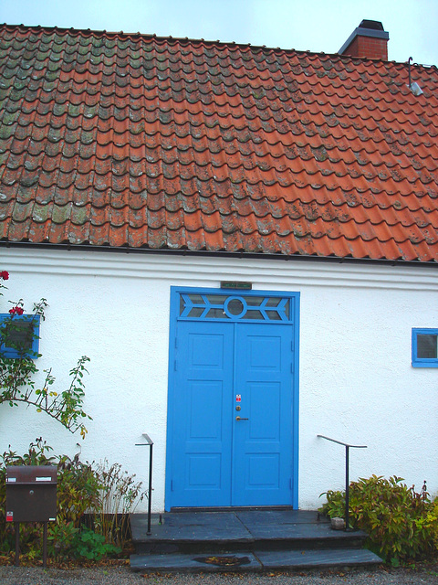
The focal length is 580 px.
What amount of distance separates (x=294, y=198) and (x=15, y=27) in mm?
5865

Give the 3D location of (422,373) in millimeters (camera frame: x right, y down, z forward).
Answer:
(2537, 1009, 7285)

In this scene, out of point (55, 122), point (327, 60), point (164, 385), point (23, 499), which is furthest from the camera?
point (327, 60)

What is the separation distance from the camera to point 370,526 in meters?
6.19

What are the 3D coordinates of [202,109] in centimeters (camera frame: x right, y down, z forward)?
(-25, -268, 855)

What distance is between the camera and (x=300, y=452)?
6.94 metres

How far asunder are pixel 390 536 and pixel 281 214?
3836mm

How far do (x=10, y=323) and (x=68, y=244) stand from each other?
1.05 m

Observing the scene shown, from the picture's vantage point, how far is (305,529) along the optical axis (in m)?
6.23

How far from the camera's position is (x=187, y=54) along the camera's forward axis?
977cm

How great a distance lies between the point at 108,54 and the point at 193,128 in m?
2.45

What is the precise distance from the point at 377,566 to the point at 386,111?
22.2 ft

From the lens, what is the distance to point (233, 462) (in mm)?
6832

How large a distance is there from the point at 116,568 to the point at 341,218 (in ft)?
15.6

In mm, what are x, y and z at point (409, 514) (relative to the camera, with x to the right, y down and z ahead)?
(2050, 2384, 6281)

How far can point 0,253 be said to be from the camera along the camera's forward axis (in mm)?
6461

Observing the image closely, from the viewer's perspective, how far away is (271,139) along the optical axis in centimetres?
835

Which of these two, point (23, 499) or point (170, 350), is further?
point (170, 350)

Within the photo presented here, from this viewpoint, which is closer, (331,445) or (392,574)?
(392,574)

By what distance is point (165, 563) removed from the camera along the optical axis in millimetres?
5535

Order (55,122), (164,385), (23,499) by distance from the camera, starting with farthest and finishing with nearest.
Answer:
(55,122) → (164,385) → (23,499)

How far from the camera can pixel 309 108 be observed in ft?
29.8

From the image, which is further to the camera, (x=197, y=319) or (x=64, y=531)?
(x=197, y=319)
